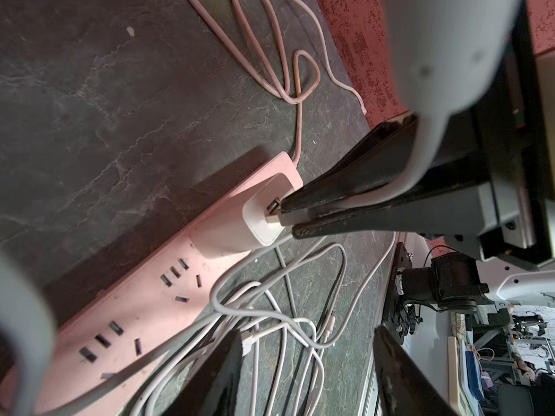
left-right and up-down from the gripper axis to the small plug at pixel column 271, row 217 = left by 0.020 m / up by 0.024 m
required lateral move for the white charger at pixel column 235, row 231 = left
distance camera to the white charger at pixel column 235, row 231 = 0.126 m
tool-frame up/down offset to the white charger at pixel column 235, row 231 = up by 0.020 m
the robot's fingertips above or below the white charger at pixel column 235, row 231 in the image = below
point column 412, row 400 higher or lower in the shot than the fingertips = lower
